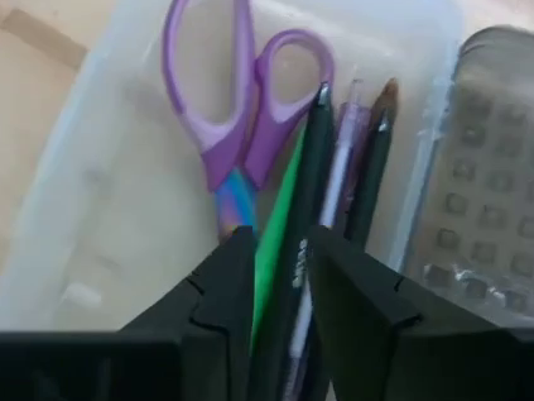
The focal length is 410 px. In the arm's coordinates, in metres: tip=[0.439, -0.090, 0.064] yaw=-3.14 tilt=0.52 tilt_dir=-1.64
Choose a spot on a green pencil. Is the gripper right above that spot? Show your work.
Green pencil: at (275, 237)
Spot straight below the gripper: (272, 246)
Gap right in the image ≈ 0.002 m
Gap up in the image ≈ 0.003 m
Image right, in the arm's axes = (cos(yaw), sin(yaw)) = (cos(-3.14), sin(-3.14)) = (-1.000, -0.002)
Image up, in the arm's axes = (-sin(yaw), cos(yaw)) = (0.002, -1.000)
Move = gap right × image right + gap up × image up = 0.002 × (-1.000, -0.002) + 0.003 × (0.002, -1.000) = (-0.002, -0.003) m
Goal = tip + move = (0.439, -0.090) + (-0.002, -0.003) = (0.437, -0.093) m
Distance to move = √((-0.002)² + (-0.003)²) = 0.004 m
Lined up (within 0.02 m)? 0.004 < 0.02, so yes
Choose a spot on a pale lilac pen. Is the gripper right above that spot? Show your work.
Pale lilac pen: at (338, 168)
Spot straight below the gripper: (272, 246)
Gap right in the image ≈ 0.029 m
Gap up in the image ≈ 0.032 m
Image right, in the arm's axes = (cos(yaw), sin(yaw)) = (cos(-3.14), sin(-3.14)) = (-1.000, -0.002)
Image up, in the arm's axes = (-sin(yaw), cos(yaw)) = (0.002, -1.000)
Move = gap right × image right + gap up × image up = 0.029 × (-1.000, -0.002) + 0.032 × (0.002, -1.000) = (-0.029, -0.032) m
Goal = tip + move = (0.439, -0.090) + (-0.029, -0.032) = (0.410, -0.122) m
Distance to move = √((-0.029)² + (-0.032)²) = 0.043 m
Lined up (within 0.02 m)? 0.043 ≥ 0.02, so no
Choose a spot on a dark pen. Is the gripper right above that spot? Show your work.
Dark pen: at (309, 192)
Spot straight below the gripper: (272, 246)
Gap right in the image ≈ 0.015 m
Gap up in the image ≈ 0.021 m
Image right, in the arm's axes = (cos(yaw), sin(yaw)) = (cos(-3.14), sin(-3.14)) = (-1.000, -0.002)
Image up, in the arm's axes = (-sin(yaw), cos(yaw)) = (0.002, -1.000)
Move = gap right × image right + gap up × image up = 0.015 × (-1.000, -0.002) + 0.021 × (0.002, -1.000) = (-0.015, -0.021) m
Goal = tip + move = (0.439, -0.090) + (-0.015, -0.021) = (0.424, -0.111) m
Distance to move = √((-0.015)² + (-0.021)²) = 0.026 m
Lined up (within 0.02 m)? 0.026 ≥ 0.02, so no
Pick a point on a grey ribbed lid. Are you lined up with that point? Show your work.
Grey ribbed lid: at (532, 192)
Spot straight below the gripper: (272, 246)
Gap right in the image ≈ 0.124 m
Gap up in the image ≈ 0.025 m
Image right, in the arm's axes = (cos(yaw), sin(yaw)) = (cos(-3.14), sin(-3.14)) = (-1.000, -0.002)
Image up, in the arm's axes = (-sin(yaw), cos(yaw)) = (0.002, -1.000)
Move = gap right × image right + gap up × image up = 0.124 × (-1.000, -0.002) + 0.025 × (0.002, -1.000) = (-0.124, -0.025) m
Goal = tip + move = (0.439, -0.090) + (-0.124, -0.025) = (0.315, -0.115) m
Distance to move = √((-0.124)² + (-0.025)²) = 0.126 m
Lined up (within 0.02 m)? 0.126 ≥ 0.02, so no
